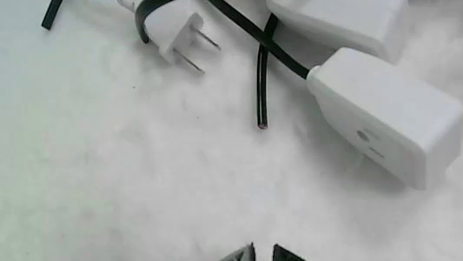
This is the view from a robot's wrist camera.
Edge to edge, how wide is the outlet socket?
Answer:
Best guess: 0.029 m.
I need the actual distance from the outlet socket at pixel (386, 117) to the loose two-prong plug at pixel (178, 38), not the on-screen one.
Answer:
It's about 0.096 m.
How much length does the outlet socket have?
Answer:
Around 0.053 m long.
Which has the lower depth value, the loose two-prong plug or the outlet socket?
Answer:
The outlet socket.
